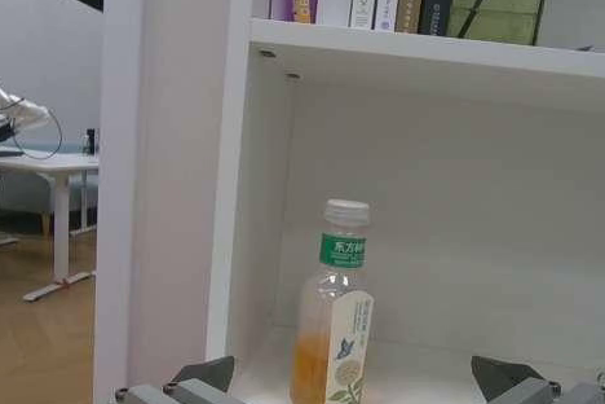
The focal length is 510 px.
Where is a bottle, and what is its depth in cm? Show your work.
Location: (334, 324)
Edges: (301, 302), (373, 311)
Size in the image = √((373 - 301)² + (311 - 302)²) = 73 px
Actual size ≈ 6.6 cm
Depth = focal length × actual size / size in the image = 510 × 6.6 / 73 = 46.1 cm
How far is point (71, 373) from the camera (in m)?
2.023
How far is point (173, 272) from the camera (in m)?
0.728
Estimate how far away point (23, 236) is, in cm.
406.5
